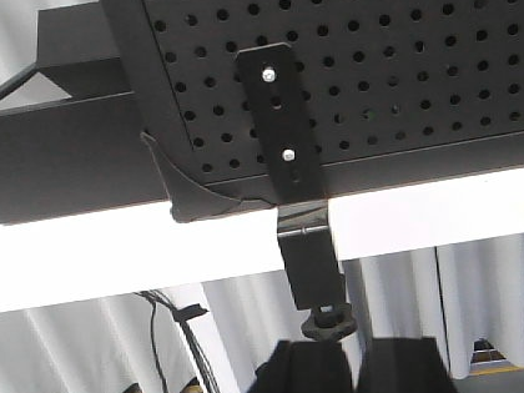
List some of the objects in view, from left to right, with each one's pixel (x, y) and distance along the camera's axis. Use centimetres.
1. black metal bracket: [191, 201], 36.6 cm
2. white curtain: [252, 313], 130.0 cm
3. black metal bracket: [268, 75], 32.3 cm

